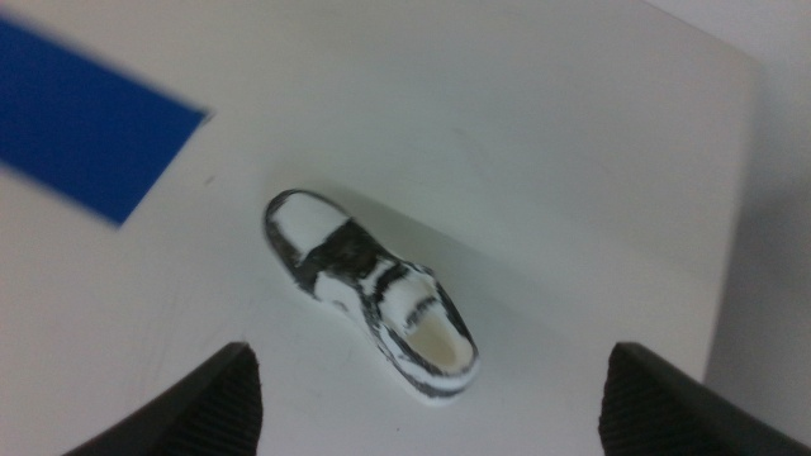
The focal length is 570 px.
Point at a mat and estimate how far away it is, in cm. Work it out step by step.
Position in the image: (76, 120)
Edges: (45, 187), (103, 64)
Span in the image = √((103 - 45)² + (187 - 64)²) = 136 px
Physical span ≈ 9.4 cm
Depth = focal length · physical span / span in the image = 570 · 9.4 / 136 = 39.4 cm
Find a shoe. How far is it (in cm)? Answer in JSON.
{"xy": [369, 291], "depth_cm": 31.8}
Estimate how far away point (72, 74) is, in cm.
38.7
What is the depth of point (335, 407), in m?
0.335
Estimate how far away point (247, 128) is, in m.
0.394
